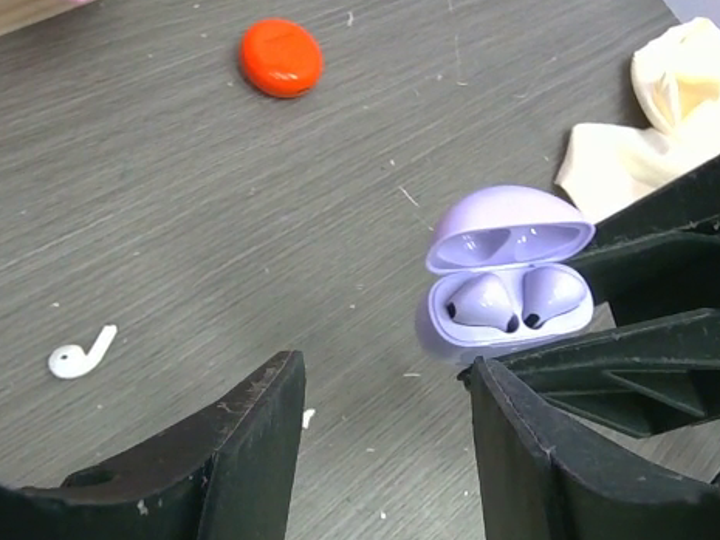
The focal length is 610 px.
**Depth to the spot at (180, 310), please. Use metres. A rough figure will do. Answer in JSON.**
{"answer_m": 0.31}

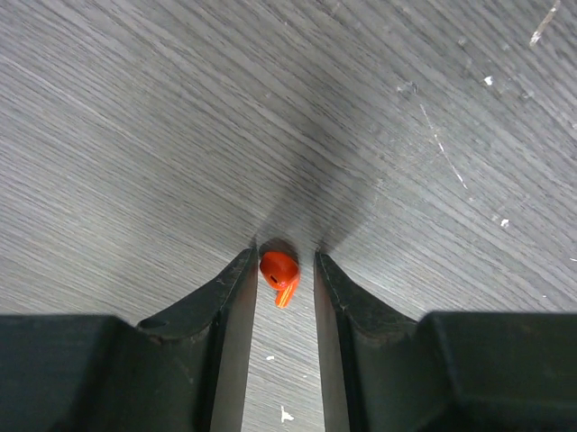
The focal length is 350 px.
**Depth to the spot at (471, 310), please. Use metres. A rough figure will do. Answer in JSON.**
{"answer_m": 0.16}

